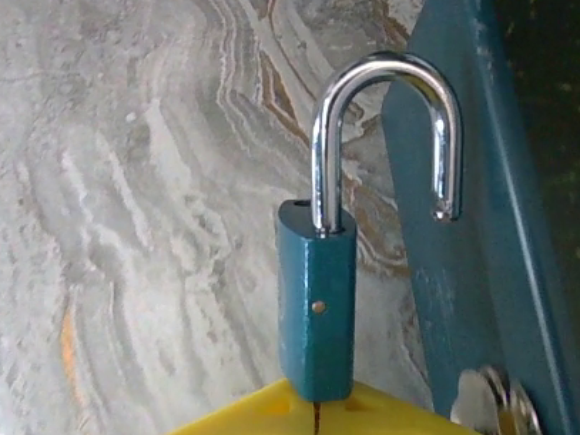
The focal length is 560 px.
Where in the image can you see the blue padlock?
[317, 295]

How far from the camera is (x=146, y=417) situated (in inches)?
5.18

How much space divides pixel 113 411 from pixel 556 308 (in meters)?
0.104

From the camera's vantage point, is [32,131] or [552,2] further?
[32,131]

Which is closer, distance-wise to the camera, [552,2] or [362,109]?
[552,2]

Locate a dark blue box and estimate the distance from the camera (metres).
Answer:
[537,210], 0.067 metres

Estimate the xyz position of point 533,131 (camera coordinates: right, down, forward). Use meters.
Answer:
(0.030, -0.011, 0.067)

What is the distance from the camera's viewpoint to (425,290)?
12.3 cm

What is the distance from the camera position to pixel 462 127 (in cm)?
7.6

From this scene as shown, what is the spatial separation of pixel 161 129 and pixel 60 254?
40 millimetres

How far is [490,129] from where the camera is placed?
70 mm

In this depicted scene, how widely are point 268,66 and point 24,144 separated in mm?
66

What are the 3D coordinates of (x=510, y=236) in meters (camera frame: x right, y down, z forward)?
(0.029, 0.002, 0.071)

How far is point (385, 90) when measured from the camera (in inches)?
5.80

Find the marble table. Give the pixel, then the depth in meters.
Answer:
(24, 139), 0.145 meters

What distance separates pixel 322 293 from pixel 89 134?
94mm

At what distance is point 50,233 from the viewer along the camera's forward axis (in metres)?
0.140

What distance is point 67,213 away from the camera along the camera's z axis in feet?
0.464

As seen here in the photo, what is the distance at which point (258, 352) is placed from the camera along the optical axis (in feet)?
0.441

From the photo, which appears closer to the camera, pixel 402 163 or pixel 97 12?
pixel 402 163
